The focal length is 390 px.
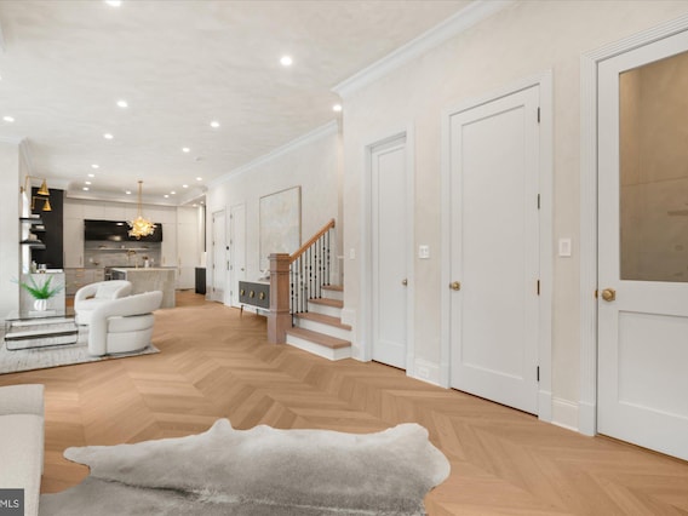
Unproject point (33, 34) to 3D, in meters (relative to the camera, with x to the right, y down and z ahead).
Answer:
(-2.81, -2.02, 3.41)

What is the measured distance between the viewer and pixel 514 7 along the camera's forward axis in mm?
3009

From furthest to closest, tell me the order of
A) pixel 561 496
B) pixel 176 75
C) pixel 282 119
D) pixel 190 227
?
pixel 190 227 → pixel 282 119 → pixel 176 75 → pixel 561 496

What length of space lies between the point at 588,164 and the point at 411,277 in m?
1.74

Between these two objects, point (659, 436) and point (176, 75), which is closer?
point (659, 436)

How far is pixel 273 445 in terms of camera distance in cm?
232

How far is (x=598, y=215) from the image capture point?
8.49 ft

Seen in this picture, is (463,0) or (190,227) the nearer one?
(463,0)

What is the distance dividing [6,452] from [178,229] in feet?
42.7

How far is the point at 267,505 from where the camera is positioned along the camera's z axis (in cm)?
176

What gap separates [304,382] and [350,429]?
108 centimetres

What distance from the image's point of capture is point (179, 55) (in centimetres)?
382

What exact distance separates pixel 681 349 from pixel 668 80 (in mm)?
1570

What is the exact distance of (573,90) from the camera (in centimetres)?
269

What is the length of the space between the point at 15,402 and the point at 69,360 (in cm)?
303

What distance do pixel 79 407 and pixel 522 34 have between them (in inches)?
175

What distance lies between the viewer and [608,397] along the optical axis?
2.55 metres

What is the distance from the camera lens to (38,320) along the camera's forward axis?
209 inches

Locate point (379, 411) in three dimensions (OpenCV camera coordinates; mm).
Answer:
(266, 1160, 2967)

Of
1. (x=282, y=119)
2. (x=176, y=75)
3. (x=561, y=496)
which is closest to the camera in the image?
(x=561, y=496)

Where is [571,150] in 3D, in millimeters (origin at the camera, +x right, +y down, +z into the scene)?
(1523, -721, 2693)

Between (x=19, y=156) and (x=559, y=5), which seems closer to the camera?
(x=559, y=5)

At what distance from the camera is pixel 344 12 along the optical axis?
3253 mm
